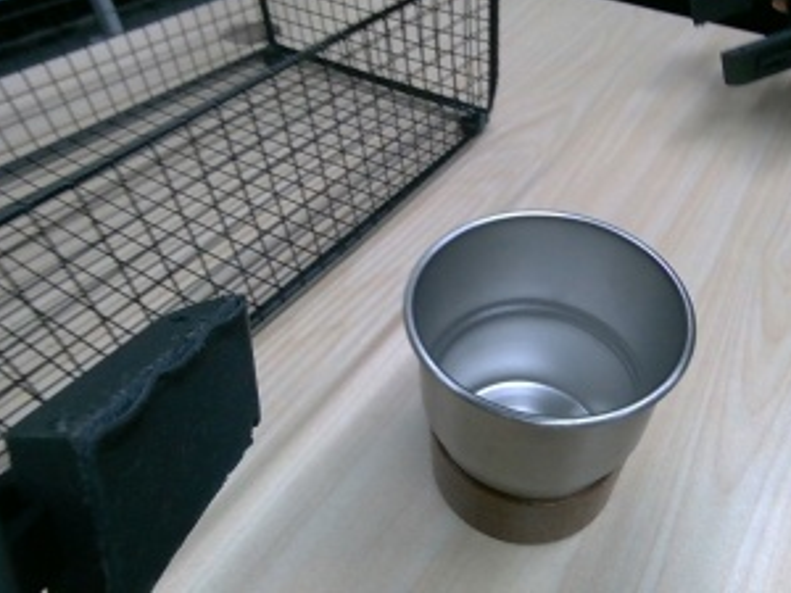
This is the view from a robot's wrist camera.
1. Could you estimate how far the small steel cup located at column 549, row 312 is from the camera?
8.3 inches
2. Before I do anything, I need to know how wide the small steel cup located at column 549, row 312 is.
2.9 inches
